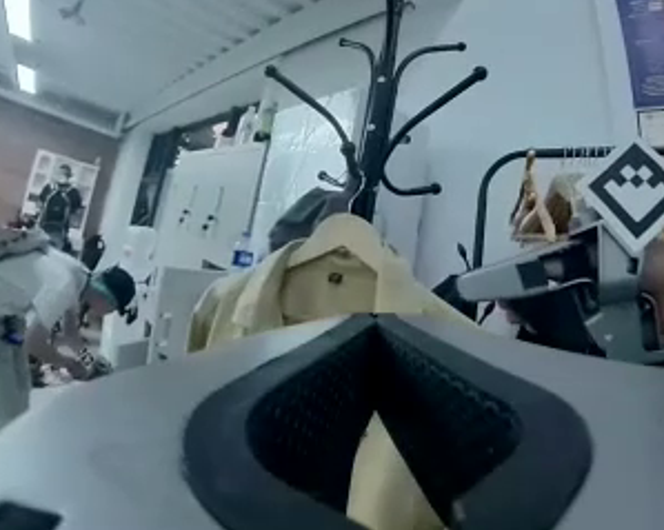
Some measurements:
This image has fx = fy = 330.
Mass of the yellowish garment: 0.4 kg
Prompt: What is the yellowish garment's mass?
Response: The yellowish garment's mass is 0.4 kg.

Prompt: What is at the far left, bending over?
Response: A person in a dark cap

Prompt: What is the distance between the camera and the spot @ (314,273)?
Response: 0.49 m.

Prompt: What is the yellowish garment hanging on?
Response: The yellowish garment is on a hanger on the black coat stand.

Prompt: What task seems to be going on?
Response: Handling a garment on a rack

